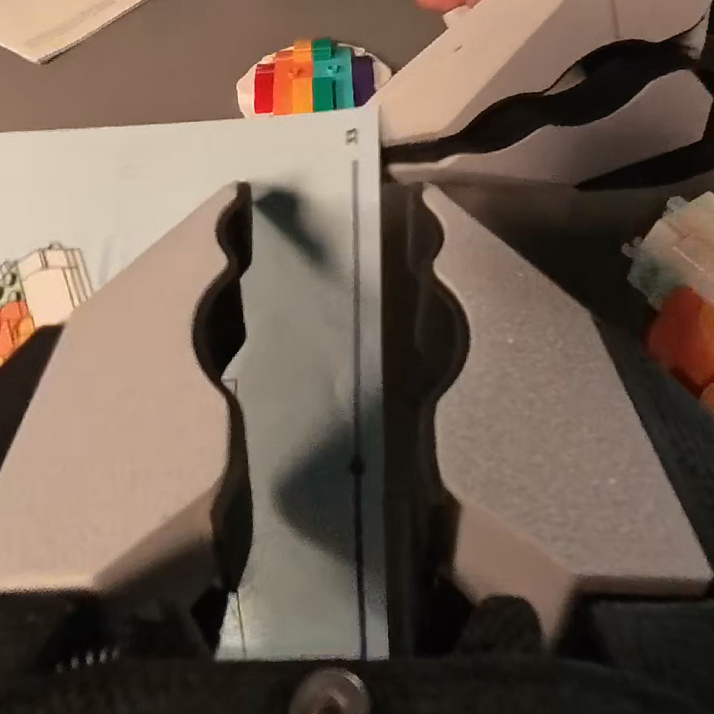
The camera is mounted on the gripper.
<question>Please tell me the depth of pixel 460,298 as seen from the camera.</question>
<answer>3.9 inches</answer>
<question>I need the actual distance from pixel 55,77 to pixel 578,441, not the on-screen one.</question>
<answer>11.6 inches</answer>
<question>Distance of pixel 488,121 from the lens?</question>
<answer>6.3 inches</answer>
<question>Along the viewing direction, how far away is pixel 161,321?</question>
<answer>3.7 inches</answer>
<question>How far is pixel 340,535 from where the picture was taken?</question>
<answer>6.0 inches</answer>
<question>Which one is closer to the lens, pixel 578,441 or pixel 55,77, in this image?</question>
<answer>Pixel 578,441</answer>
